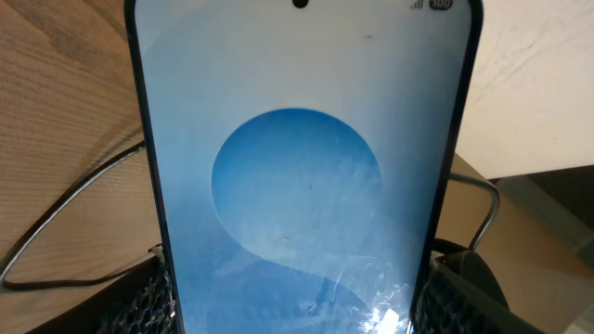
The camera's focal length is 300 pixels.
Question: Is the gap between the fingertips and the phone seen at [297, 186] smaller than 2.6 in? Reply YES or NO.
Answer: YES.

